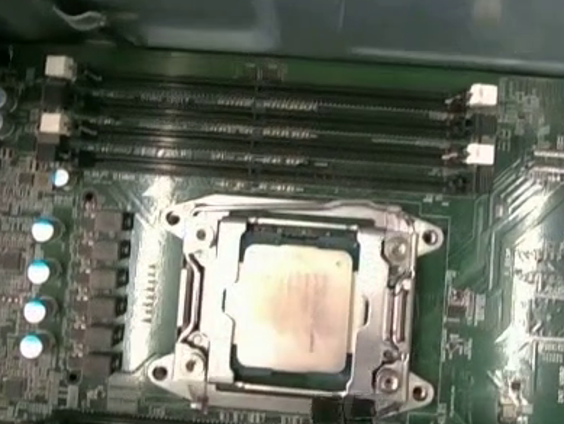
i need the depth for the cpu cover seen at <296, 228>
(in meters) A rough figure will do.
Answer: 0.21 m.
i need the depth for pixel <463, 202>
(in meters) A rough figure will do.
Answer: 0.21 m.
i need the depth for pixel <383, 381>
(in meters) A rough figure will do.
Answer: 0.20 m.
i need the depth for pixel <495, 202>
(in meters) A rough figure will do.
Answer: 0.21 m.
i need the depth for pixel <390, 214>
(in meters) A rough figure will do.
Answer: 0.21 m.
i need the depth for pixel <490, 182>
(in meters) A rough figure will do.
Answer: 0.21 m.
